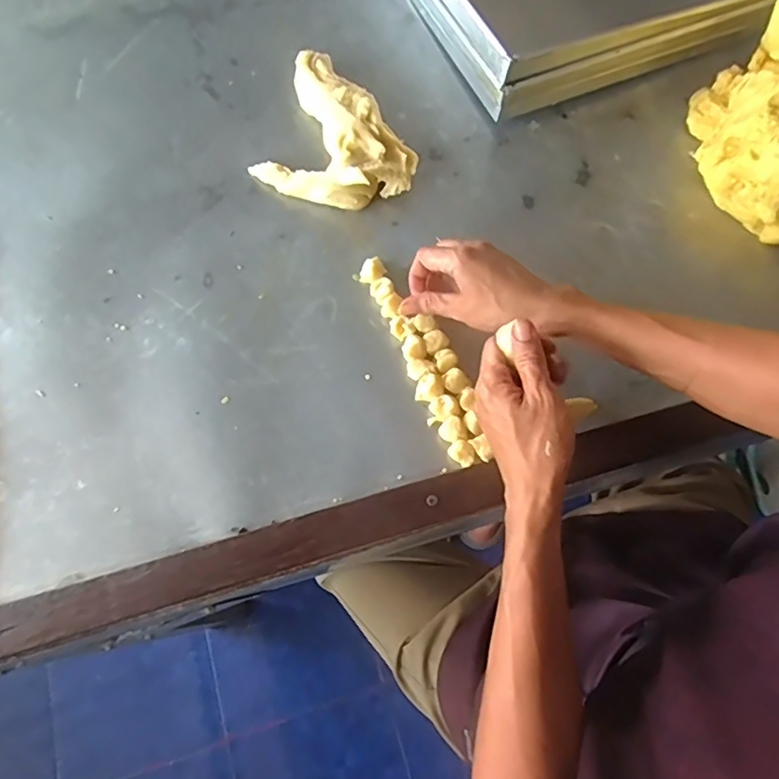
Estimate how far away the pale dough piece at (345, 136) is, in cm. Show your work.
Edges: (301, 51), (408, 190)
Physical span ≈ 18.2 cm
Span in the image = √((408 - 301)² + (190 - 51)²) = 175 px
Focal length ≈ 570 px
Depth = focal length × physical span / span in the image = 570 × 18.2 / 175 = 59.3 cm
